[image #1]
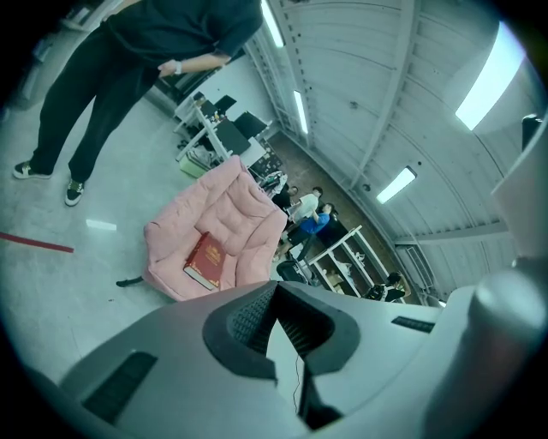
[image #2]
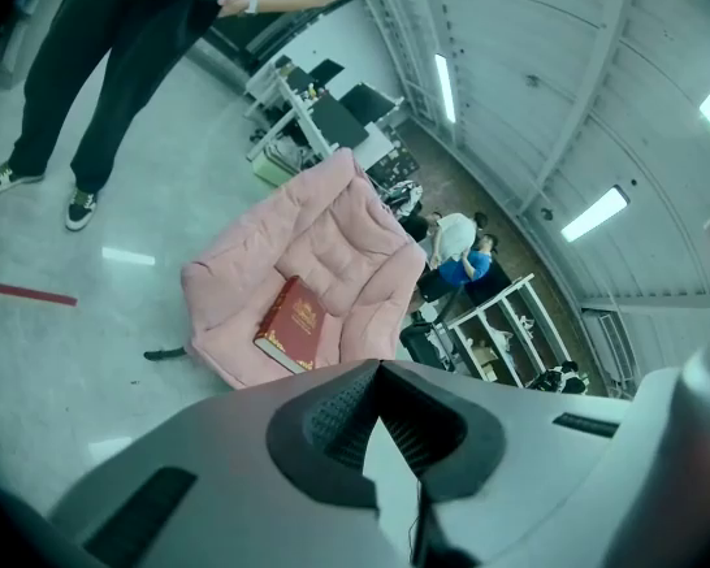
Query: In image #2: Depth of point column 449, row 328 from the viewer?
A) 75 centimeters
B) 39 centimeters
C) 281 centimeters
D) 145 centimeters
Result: C
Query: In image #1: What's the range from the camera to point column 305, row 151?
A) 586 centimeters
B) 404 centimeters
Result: B
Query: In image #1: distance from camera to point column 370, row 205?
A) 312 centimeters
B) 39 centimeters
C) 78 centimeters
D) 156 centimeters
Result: A
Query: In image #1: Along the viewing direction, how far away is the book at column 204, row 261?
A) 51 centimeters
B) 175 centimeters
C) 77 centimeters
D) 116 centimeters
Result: A
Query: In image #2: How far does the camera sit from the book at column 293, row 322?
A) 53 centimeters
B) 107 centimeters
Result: A
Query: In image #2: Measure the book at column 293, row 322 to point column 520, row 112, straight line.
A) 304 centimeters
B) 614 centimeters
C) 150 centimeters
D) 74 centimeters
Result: A
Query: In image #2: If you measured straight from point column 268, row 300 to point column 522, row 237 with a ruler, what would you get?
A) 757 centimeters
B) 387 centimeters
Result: B
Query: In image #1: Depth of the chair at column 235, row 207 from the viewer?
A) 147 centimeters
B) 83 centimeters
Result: B
